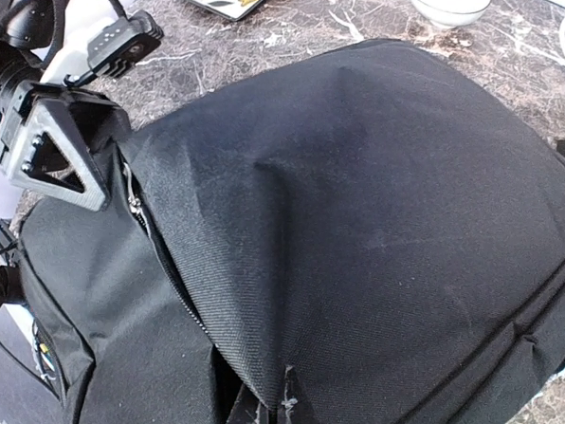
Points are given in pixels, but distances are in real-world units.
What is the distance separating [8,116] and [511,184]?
14.93 inches

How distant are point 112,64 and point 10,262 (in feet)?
1.60

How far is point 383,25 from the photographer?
14.66 inches

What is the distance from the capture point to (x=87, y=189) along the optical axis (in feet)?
0.58

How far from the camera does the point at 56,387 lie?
367mm

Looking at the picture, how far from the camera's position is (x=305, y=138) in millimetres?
211

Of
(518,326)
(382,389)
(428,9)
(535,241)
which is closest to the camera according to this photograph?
(382,389)

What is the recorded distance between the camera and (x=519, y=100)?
0.991ft

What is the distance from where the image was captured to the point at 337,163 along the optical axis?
0.688 ft

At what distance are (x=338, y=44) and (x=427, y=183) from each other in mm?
263

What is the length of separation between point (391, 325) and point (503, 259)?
11.0 centimetres

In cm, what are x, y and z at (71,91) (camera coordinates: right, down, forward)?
(-15.2, -8.8, 19.0)

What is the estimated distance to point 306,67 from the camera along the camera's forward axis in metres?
0.24

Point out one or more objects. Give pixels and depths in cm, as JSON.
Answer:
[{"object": "flap fabric", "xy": [355, 204], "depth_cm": 20.1}]

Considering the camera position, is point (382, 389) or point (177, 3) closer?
point (382, 389)

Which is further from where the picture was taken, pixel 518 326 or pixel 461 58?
pixel 461 58

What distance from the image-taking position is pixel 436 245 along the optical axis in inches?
7.72

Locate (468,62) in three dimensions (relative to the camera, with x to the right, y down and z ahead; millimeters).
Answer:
(233, -186, 330)
